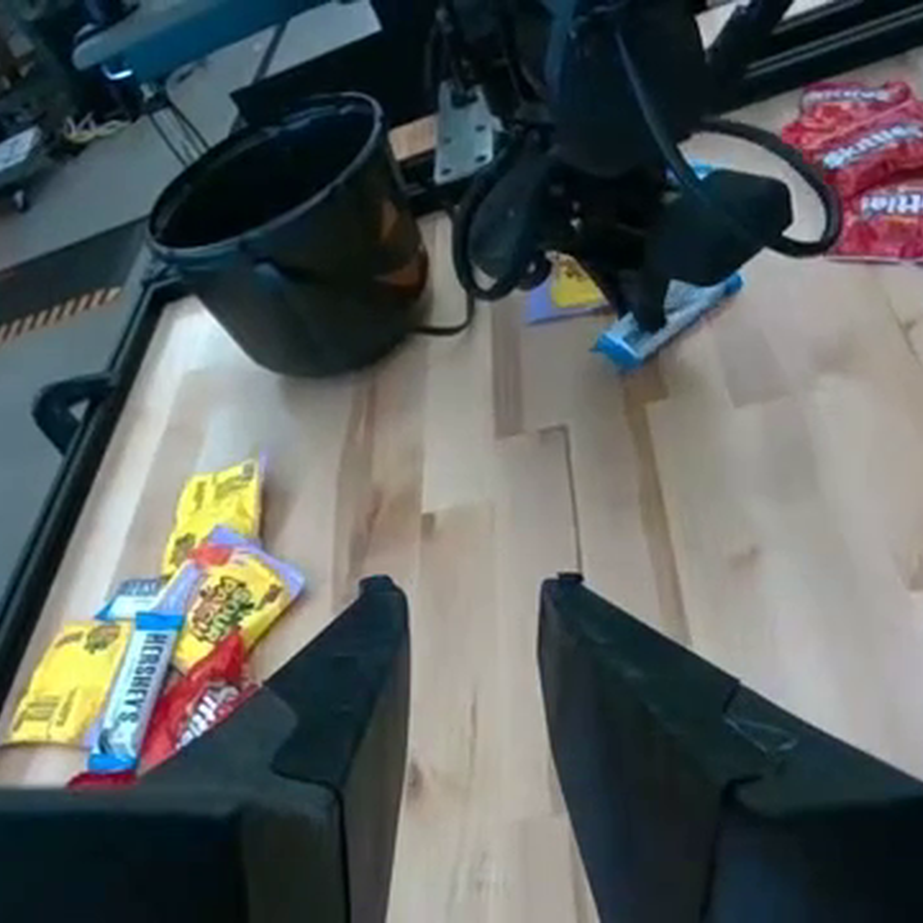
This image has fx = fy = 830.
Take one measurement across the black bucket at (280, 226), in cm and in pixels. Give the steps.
Real span ≈ 14.6 cm
Edges: (197, 293), (406, 203)
Span in pixels = √((406 − 197)² + (293 − 203)²) = 228 px
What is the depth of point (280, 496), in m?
0.531
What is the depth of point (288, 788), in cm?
5.7
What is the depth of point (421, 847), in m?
0.347
